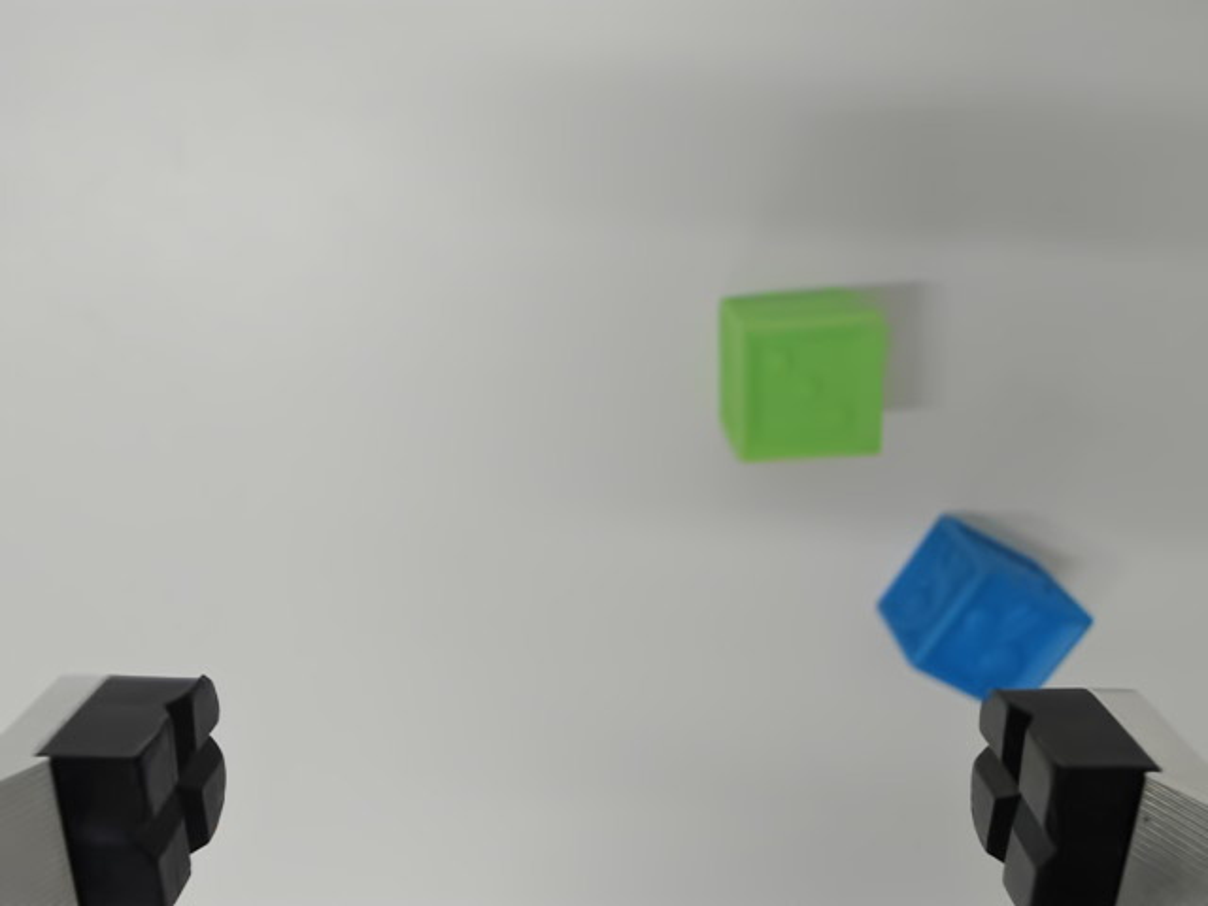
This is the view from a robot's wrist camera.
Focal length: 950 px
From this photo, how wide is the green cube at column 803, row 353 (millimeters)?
Approximately 62 millimeters.
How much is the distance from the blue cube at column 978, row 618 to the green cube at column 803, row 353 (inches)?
Just about 5 inches.
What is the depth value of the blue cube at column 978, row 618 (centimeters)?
40 centimeters.
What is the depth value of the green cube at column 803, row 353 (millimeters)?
I'd say 357 millimeters.
